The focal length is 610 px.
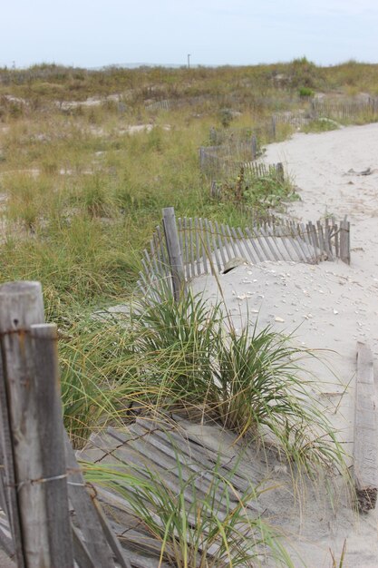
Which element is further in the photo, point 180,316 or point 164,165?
point 164,165

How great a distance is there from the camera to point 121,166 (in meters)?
9.72

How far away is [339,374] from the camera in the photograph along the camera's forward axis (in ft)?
13.0

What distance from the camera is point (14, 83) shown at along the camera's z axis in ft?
80.8

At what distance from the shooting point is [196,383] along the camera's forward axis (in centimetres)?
312

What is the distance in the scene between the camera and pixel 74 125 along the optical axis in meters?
15.4

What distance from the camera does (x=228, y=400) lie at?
289 centimetres

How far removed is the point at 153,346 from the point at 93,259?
220cm

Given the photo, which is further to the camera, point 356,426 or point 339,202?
point 339,202

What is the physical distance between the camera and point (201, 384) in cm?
311

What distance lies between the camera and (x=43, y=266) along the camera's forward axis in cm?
486

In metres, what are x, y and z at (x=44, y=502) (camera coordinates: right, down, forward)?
(-0.29, 0.43, 1.21)

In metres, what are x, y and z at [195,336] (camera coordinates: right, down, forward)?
(0.03, 0.26, 3.04)

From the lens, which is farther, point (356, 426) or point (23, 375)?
point (356, 426)

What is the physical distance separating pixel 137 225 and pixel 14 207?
1.48m

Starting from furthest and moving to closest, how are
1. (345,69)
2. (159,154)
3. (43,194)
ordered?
1. (345,69)
2. (159,154)
3. (43,194)

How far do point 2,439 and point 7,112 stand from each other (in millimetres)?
17859

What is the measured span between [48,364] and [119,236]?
4.83 metres

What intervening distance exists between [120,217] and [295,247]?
6.59 ft

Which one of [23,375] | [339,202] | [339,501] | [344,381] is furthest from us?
[339,202]

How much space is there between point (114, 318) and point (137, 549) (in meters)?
1.61

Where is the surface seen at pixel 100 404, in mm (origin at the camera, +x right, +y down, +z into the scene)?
(-389, 526, 2664)

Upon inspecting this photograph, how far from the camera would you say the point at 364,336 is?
184 inches
